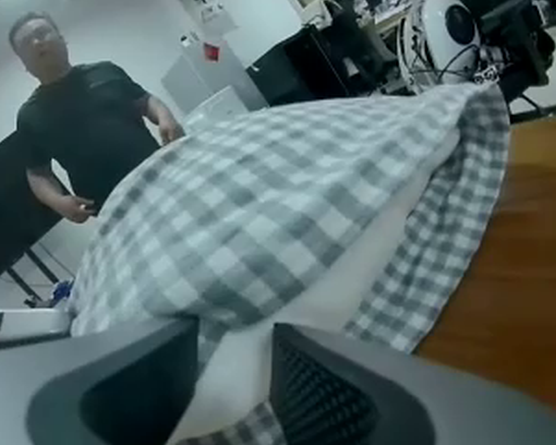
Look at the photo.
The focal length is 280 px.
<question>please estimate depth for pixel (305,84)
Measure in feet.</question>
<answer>4.9ft</answer>
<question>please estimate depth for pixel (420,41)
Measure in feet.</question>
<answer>3.2ft</answer>
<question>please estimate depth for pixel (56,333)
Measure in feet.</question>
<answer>0.6ft</answer>
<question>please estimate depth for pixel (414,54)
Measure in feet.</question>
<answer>3.4ft</answer>
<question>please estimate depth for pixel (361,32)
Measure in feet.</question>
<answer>5.8ft</answer>
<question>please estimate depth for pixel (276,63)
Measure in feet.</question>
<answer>4.8ft</answer>
